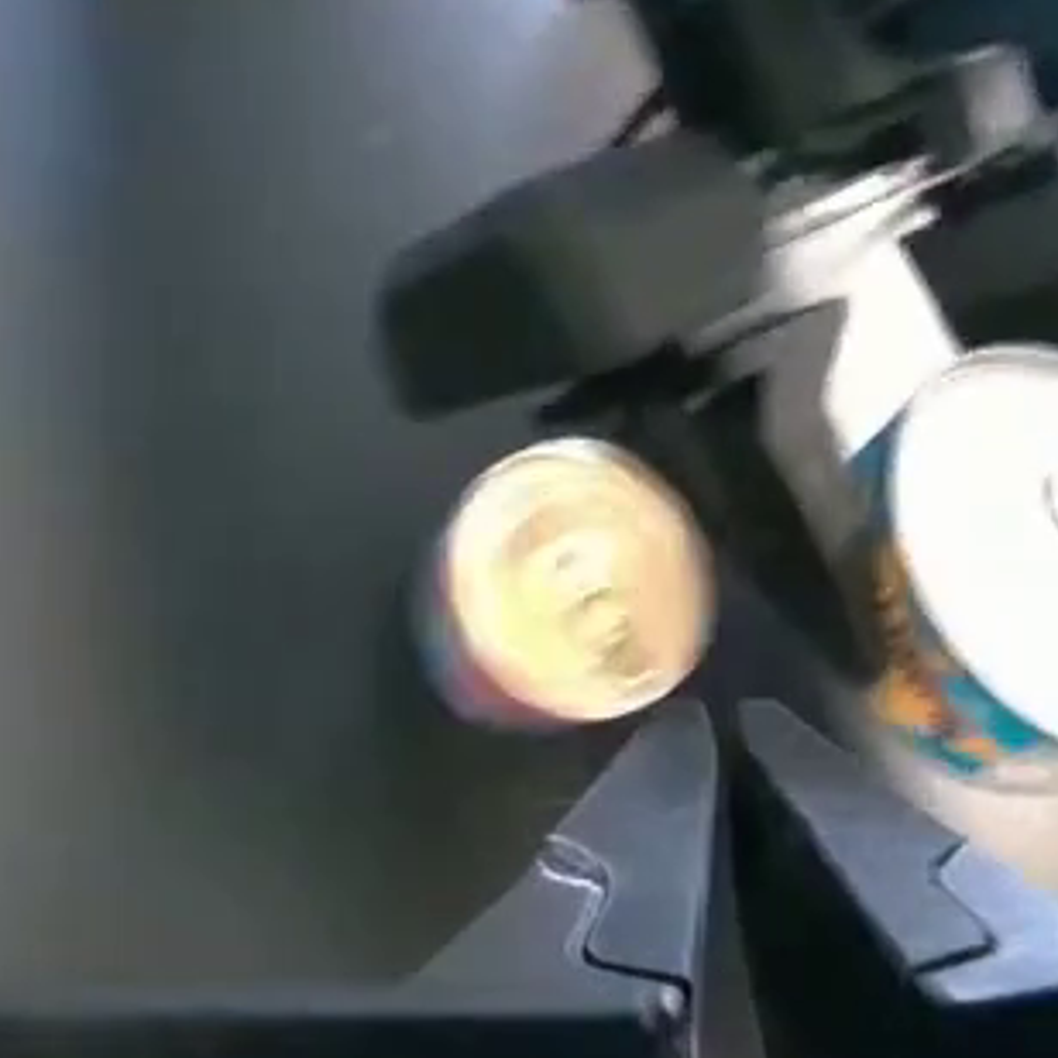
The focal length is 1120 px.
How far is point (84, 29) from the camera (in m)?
0.371
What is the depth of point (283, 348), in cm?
36.9
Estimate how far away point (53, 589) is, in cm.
30.8
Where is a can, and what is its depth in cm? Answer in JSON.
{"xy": [565, 589], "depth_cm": 34.3}
